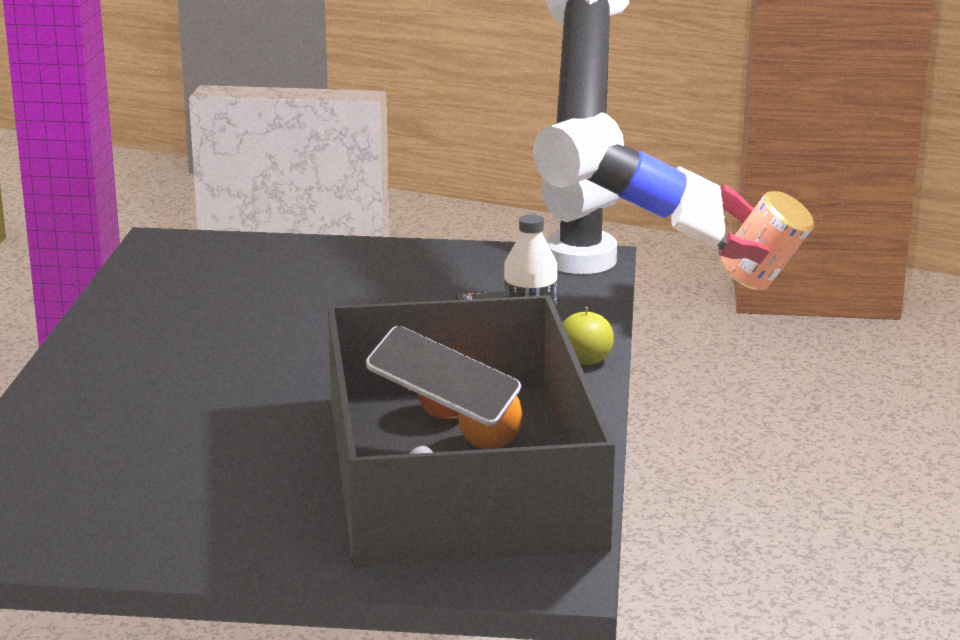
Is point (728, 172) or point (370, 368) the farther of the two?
point (728, 172)

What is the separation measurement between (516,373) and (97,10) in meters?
1.747

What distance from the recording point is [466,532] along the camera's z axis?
5.872 ft

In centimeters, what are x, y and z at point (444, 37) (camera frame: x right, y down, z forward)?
(-9.8, -78.2, 500.0)

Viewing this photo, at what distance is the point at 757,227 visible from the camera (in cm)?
226.6

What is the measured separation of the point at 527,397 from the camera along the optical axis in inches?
84.01

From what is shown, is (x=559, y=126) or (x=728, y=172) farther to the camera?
(x=728, y=172)

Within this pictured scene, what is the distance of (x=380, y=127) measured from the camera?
4.456m

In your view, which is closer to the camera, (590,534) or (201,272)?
(590,534)

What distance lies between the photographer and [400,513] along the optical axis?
1771mm

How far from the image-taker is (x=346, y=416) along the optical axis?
1.827 meters

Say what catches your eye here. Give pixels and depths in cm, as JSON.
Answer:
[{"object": "phone", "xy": [443, 375], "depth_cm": 197.4}]

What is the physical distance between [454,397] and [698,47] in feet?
9.612

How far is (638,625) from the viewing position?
124.43 inches

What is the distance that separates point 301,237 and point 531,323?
606 mm

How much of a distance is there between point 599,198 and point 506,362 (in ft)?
1.352

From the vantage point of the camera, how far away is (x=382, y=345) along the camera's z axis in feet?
6.537

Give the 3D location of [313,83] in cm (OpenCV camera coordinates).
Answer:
(-48.0, -68.2, 521.2)
